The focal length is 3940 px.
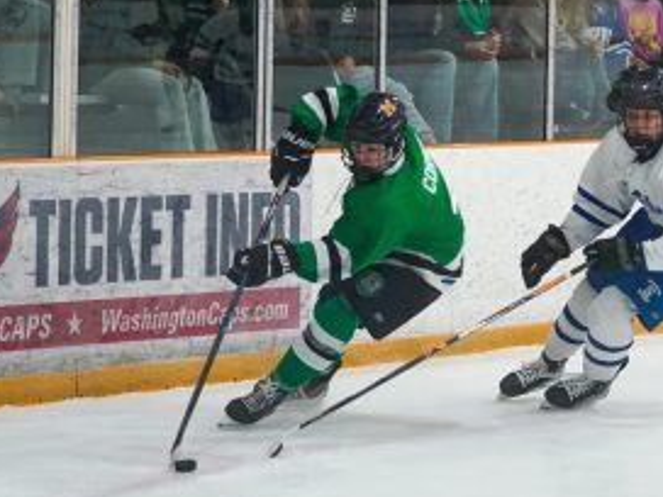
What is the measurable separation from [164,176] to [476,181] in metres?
1.76

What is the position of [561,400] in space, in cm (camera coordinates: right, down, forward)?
(66, 44, 1126)

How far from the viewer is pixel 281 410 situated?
11.2m

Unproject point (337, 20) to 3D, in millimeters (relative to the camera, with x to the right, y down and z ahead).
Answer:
(20, -749, 12938)

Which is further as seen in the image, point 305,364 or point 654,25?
point 654,25

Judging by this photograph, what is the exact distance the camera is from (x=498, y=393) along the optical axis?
11.9m

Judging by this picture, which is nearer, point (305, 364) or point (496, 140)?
point (305, 364)

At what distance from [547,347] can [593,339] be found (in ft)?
1.39

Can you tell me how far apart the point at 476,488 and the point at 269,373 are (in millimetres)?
2207

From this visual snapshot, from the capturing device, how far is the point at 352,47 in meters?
13.0

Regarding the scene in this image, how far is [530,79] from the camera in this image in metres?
14.0

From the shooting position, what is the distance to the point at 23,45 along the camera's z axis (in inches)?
458

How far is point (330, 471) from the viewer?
963 cm

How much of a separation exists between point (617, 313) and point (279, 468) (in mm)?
1785

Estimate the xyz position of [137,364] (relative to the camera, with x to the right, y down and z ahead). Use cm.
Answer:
(-59, 35, 1195)

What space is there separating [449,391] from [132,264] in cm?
104

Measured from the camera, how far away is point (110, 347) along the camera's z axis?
1185cm

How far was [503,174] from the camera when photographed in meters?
13.7

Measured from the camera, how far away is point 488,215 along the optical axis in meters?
13.6

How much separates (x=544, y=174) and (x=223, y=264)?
76.2 inches
